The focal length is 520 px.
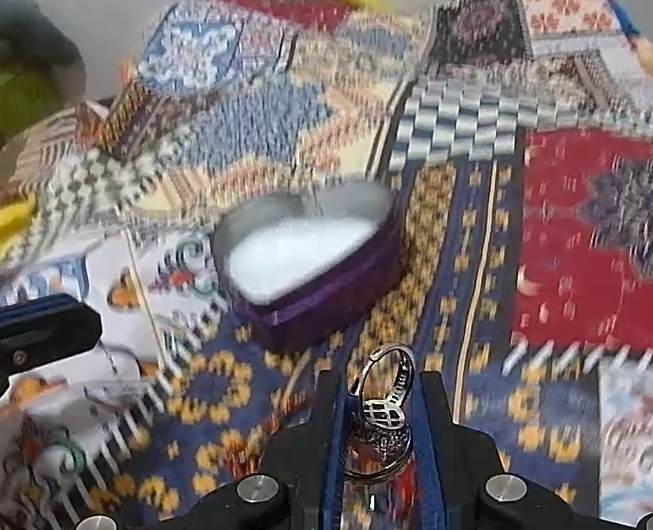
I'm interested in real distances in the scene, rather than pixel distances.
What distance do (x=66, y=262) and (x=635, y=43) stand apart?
2.201ft

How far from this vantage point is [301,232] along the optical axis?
0.900ft

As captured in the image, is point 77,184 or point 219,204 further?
point 77,184

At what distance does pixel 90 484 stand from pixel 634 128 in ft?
1.43

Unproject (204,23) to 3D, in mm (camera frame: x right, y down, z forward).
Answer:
(-179, -343, 677)

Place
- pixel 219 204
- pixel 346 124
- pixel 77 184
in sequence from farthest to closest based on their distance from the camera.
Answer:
pixel 77 184, pixel 346 124, pixel 219 204

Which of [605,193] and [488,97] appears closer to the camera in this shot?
[605,193]

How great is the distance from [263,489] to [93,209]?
1.071 feet

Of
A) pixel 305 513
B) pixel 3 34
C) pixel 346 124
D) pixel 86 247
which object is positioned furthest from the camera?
pixel 3 34

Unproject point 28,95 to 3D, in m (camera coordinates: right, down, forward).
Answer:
(-1.041, -0.575, 1.527)

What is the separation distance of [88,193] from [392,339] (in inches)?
17.86

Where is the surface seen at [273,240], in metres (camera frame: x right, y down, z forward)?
(-0.028, -0.013, 0.277)

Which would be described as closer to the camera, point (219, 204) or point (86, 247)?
point (86, 247)

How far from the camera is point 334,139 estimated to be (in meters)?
0.36

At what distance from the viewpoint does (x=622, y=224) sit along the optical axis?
0.23m

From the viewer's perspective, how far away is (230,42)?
658 mm

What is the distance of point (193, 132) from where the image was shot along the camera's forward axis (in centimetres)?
42.6

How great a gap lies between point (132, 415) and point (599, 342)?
198 mm

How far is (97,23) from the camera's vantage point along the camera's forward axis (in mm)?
1522

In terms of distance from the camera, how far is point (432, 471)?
8.6 cm

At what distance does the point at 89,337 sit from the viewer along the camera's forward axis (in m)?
0.18

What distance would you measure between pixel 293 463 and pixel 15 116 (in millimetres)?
1821

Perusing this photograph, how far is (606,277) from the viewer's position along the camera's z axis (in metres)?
0.21
